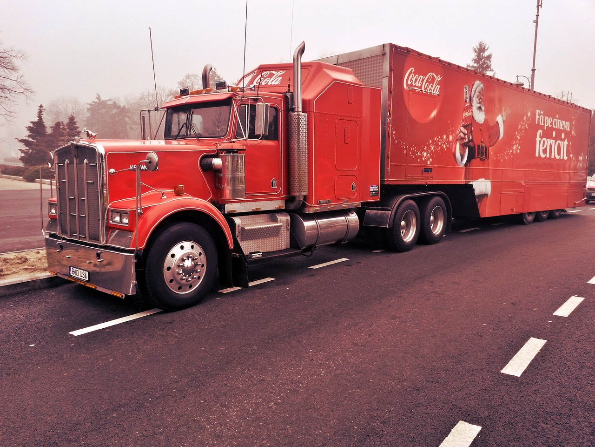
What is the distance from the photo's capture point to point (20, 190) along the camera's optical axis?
2622cm

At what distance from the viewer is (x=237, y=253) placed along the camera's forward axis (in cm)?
605

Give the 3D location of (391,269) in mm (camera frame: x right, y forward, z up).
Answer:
(1566, 7500, -762)

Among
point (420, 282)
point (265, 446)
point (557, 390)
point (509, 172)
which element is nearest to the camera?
point (265, 446)

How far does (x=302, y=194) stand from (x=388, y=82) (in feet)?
9.36

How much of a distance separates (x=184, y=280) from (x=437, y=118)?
644cm

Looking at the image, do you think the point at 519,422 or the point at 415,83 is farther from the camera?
the point at 415,83

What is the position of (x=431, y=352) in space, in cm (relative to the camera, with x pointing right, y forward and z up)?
(123, 413, -118)

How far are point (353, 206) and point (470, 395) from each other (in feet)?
16.3

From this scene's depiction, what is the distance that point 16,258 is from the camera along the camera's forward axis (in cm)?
731

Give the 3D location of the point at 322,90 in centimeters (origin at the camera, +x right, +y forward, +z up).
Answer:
(40, 711, 209)

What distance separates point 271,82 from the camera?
24.4 feet

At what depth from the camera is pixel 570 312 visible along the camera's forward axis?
5293 millimetres

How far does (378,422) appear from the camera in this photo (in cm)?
300

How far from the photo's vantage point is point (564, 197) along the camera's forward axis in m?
14.7

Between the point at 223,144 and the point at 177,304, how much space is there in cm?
220

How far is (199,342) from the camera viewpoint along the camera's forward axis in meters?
4.38

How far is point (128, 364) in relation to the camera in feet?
12.7

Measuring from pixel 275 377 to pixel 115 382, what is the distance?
1255 mm

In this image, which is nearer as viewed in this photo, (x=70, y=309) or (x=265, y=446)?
(x=265, y=446)

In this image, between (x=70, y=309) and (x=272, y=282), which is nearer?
(x=70, y=309)

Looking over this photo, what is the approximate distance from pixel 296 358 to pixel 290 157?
12.0 feet

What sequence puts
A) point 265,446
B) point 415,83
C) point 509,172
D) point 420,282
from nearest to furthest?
point 265,446 < point 420,282 < point 415,83 < point 509,172
